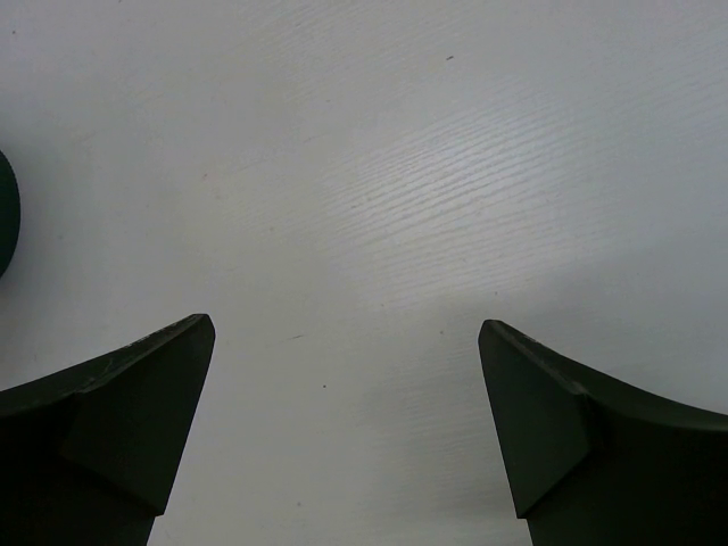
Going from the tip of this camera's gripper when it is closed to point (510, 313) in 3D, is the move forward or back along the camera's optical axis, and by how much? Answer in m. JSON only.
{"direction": "forward", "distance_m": 0.110}

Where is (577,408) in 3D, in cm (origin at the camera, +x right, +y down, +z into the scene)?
(4.0, 2.4, 8.2)

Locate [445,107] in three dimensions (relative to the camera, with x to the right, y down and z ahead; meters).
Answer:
(0.050, -0.107, 0.276)

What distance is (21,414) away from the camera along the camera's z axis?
0.068 m

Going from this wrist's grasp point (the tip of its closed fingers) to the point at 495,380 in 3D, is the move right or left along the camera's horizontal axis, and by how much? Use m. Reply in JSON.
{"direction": "right", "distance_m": 0.046}

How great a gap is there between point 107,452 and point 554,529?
94 millimetres

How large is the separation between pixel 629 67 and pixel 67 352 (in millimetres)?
492

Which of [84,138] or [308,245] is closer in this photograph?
[308,245]

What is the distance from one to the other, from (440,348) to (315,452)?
117 mm

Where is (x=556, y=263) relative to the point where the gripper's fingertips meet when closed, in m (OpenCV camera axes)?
(0.114, -0.026, 0.100)

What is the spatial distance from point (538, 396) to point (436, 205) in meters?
0.191

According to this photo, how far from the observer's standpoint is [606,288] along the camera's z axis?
0.239m

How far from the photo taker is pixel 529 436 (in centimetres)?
10.6

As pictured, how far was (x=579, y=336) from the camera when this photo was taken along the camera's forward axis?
0.802 feet

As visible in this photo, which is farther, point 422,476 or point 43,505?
point 422,476

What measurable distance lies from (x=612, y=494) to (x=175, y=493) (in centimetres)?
37.3

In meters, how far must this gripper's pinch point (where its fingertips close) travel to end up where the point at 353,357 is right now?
0.153

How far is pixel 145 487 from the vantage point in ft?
0.344

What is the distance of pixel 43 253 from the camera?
429mm

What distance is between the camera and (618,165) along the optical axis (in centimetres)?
23.8

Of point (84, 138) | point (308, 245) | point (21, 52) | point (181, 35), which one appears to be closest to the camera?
point (308, 245)

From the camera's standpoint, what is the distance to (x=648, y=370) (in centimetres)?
23.1

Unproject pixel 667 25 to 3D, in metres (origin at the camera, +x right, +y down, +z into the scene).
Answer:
(0.158, -0.133, 0.230)

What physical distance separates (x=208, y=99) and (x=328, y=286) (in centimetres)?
18.3

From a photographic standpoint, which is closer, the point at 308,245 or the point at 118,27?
the point at 308,245

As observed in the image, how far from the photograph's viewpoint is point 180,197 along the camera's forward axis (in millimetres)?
360

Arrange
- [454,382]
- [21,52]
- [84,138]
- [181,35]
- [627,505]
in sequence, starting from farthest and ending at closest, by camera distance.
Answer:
[21,52] > [84,138] > [181,35] > [454,382] > [627,505]
